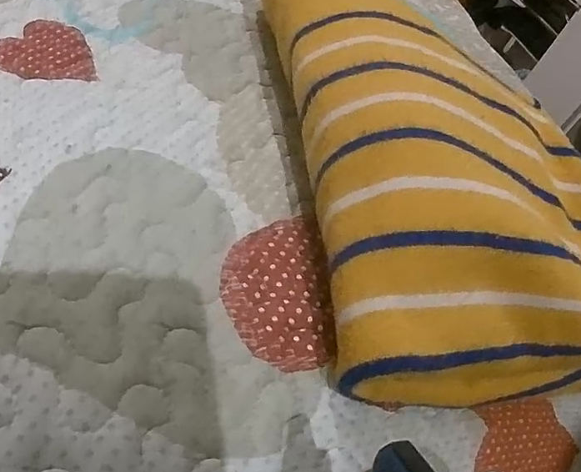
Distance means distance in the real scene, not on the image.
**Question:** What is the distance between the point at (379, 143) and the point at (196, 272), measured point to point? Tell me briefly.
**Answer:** Straight line: 8.9 cm.

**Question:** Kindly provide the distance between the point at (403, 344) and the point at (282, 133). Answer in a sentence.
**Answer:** My estimate is 13.9 cm.

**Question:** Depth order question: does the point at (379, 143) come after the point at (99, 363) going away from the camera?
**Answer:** Yep

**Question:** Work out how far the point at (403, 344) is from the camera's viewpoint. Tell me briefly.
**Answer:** 16.7 cm or so.

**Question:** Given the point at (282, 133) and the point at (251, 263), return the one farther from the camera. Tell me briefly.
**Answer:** Probably the point at (282, 133).

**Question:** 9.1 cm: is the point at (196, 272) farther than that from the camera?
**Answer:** Yep

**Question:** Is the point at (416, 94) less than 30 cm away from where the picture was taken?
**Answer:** Yep

